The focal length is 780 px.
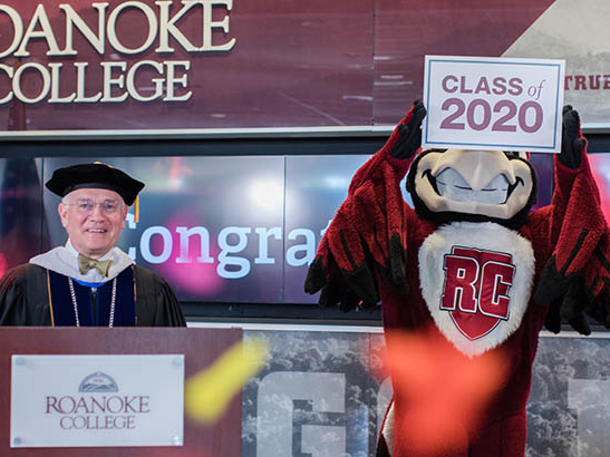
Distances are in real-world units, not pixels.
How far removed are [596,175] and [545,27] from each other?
649mm

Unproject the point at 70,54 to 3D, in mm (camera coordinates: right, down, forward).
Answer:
(-1047, -780, 3468)

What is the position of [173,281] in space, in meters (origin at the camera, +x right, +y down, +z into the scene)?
(-0.58, 0.23, 3.44)

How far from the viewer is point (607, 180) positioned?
3238 mm

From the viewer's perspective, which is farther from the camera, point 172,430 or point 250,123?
point 250,123

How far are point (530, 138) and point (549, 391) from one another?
1.38 m

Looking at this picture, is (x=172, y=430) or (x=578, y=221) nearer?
(x=172, y=430)

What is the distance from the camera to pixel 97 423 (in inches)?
50.3

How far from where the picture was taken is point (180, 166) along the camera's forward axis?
3.44 m

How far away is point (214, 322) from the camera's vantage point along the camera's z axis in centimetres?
342

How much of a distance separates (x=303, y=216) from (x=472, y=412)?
1.29 meters

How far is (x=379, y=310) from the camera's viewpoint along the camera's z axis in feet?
10.8

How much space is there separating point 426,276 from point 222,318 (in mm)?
1257

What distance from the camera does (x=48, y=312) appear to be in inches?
97.4

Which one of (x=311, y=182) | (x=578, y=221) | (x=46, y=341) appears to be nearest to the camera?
(x=46, y=341)

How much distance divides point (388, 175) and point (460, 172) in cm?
25

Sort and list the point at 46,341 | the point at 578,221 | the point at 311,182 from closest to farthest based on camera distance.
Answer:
the point at 46,341 → the point at 578,221 → the point at 311,182

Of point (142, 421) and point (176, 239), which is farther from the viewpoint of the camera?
point (176, 239)

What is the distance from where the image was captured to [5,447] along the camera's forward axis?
1.26 metres

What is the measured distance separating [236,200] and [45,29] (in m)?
1.16

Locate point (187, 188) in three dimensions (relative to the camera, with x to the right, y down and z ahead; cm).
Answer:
(-52, -18, 344)

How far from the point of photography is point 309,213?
339 cm

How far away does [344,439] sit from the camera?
10.8ft
